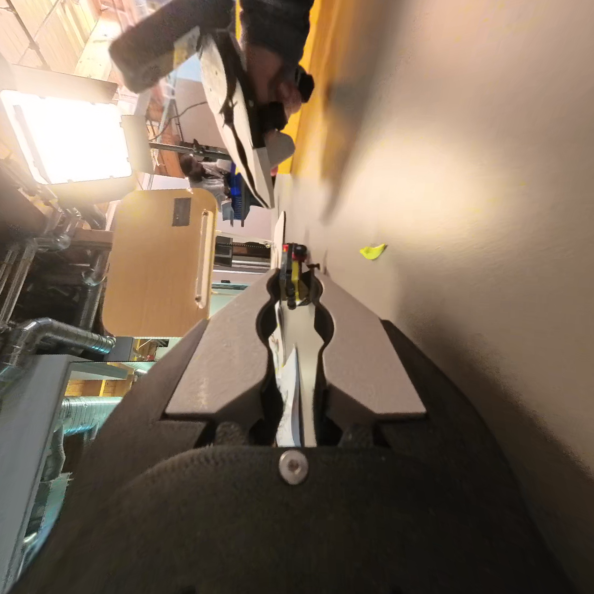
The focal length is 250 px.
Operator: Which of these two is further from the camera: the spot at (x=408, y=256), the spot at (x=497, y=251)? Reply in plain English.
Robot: The spot at (x=408, y=256), it's more distant.
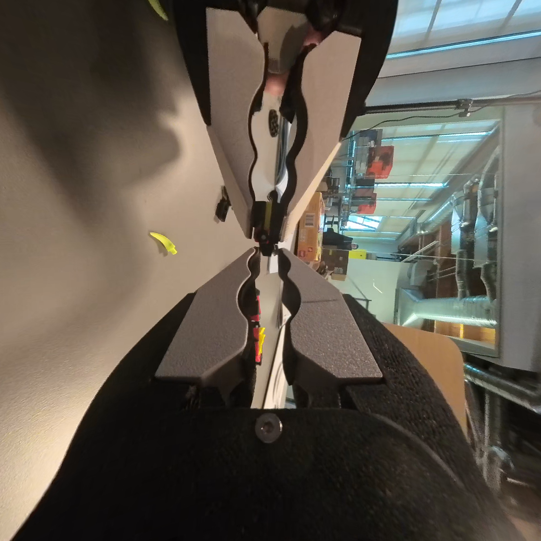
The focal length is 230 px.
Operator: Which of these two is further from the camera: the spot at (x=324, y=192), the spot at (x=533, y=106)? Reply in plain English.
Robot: The spot at (x=324, y=192), it's more distant.
